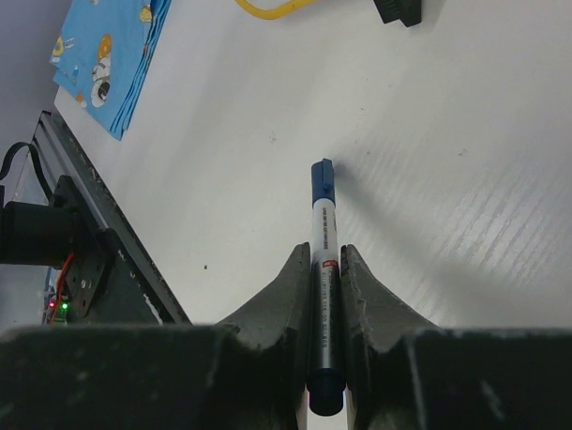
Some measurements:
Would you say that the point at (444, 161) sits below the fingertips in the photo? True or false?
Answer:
False.
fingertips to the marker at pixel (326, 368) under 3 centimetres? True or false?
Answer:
false
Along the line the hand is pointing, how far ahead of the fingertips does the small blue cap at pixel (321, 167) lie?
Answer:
Approx. 0.061 metres.
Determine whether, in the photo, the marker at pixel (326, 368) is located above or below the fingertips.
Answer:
Below.
